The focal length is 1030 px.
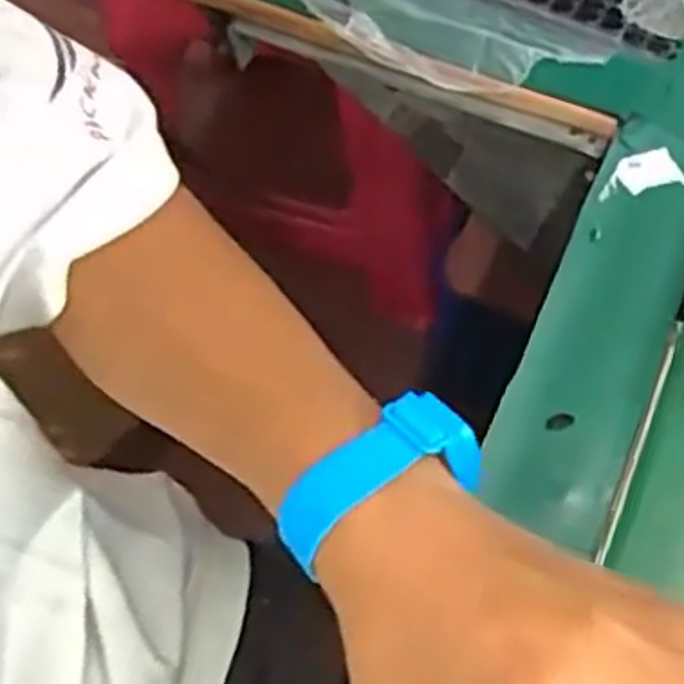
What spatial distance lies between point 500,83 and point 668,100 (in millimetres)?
76

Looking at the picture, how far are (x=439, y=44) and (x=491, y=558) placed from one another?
0.260 m

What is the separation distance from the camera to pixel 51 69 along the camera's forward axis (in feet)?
1.260

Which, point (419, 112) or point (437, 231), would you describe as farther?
point (437, 231)

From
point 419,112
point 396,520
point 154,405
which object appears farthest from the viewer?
point 419,112

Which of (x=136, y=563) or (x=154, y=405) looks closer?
(x=154, y=405)

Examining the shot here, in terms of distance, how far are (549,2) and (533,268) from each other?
449mm

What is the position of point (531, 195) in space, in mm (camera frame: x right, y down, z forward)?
(106, -82, 567)

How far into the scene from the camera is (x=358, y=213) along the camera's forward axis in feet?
3.558

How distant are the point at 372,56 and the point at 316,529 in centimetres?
24.0

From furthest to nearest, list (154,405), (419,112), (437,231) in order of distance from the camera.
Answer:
(437,231)
(419,112)
(154,405)

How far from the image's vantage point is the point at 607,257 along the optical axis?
42.6 centimetres

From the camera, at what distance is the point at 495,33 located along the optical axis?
1.542ft

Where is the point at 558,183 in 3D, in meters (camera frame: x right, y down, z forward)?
(0.118, -0.087, 0.551)

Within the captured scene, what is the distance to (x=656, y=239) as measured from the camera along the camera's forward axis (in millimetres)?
422

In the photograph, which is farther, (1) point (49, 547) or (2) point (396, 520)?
(1) point (49, 547)

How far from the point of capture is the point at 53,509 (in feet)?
1.523

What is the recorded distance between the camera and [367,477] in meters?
0.325

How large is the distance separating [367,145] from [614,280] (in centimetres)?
66.2

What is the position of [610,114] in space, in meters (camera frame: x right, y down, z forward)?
(0.120, -0.101, 0.447)

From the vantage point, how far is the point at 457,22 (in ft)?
1.553

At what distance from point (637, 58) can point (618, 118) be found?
0.035 metres

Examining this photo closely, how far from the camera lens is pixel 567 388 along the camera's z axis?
0.428 metres
